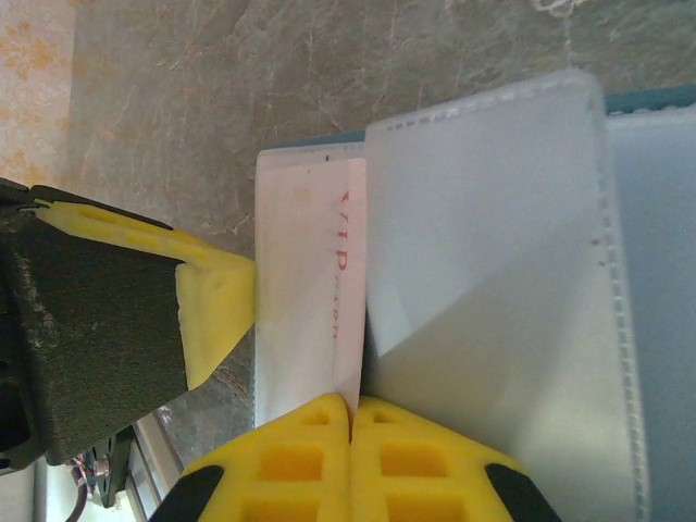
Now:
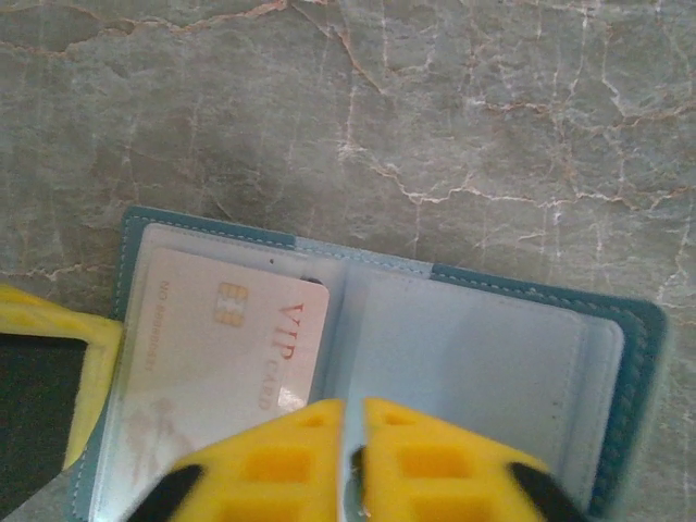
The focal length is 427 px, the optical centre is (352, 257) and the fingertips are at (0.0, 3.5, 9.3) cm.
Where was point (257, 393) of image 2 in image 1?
[328, 318]
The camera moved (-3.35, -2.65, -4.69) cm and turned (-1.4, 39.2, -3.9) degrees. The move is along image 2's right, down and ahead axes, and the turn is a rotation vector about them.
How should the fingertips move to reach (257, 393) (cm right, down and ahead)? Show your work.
In image 1: (328, 318)
Lens distortion: small
With the camera's turn undone = (328, 318) rotated by (1.4, -39.2, 3.9) degrees = (-43, 312)
Shift in x = -43 - 257 = -300 px
Pixels from centre = -43 - 352 = -395 px
Depth = (focal length * move right - pixels from centre * move ahead) / shift = (427 * (-3.35) - (-395) * (-4.69)) / (-300) = (-1430.45 - 1852.55) / (-300) = -3283 / (-300) = 10.9 cm
Right of the camera = (x - centre x) * depth / focal length = (257 - 352) * 10.9 / 427 = -2.4 cm
Down from the camera = (y - centre y) * depth / focal length = (393 - 257) * 10.9 / 427 = 3.5 cm
From the fingertips = (right, down, depth) - fingertips = (-2.4, 3.5, 10.9) - (0.0, 3.5, 9.3) = (-2.4, 0.0, 1.6) cm
Is that point where the fingertips would close? maybe
